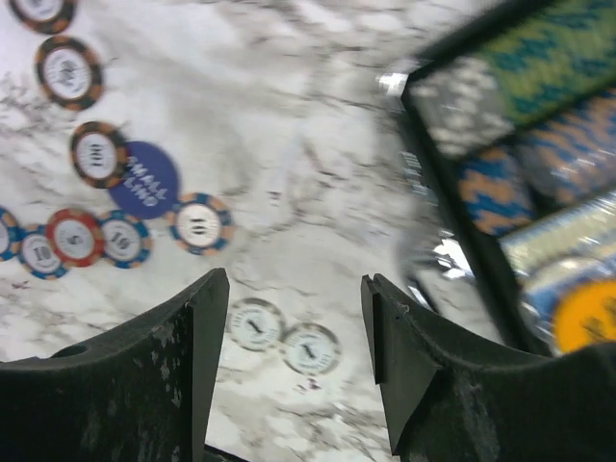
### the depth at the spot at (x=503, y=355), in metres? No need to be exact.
It's about 0.07 metres away.

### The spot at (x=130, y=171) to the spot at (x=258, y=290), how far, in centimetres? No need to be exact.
Roughly 11 centimetres in a straight line.

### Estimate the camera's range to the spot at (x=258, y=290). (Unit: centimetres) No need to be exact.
The spot at (x=258, y=290) sits about 25 centimetres away.

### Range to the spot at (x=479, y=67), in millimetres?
Estimated at 155 millimetres.

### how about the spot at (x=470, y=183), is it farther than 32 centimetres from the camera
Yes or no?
no

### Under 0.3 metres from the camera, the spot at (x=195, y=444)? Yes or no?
yes

